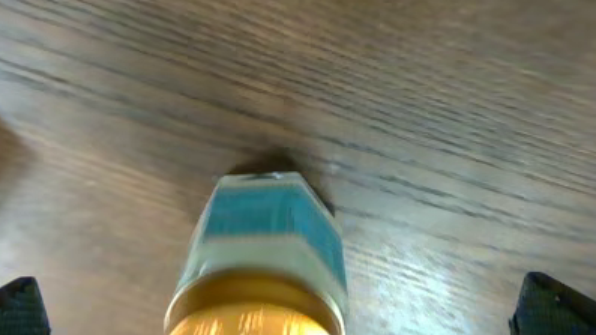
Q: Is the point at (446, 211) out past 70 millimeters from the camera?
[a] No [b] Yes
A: [b]
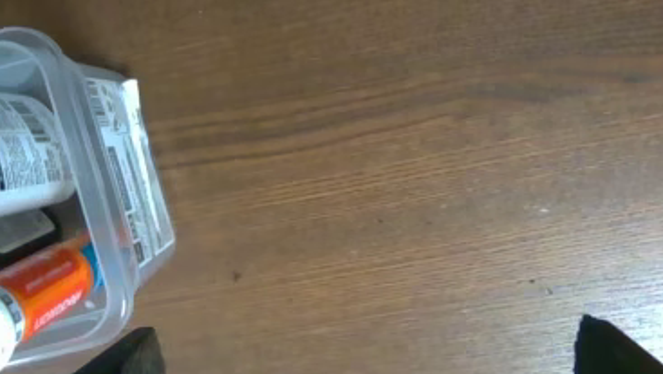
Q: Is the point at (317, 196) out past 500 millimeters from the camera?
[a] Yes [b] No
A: [b]
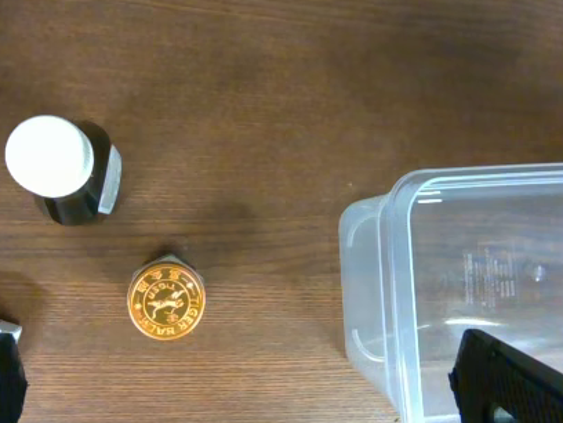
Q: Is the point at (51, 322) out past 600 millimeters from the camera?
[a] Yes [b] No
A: [b]
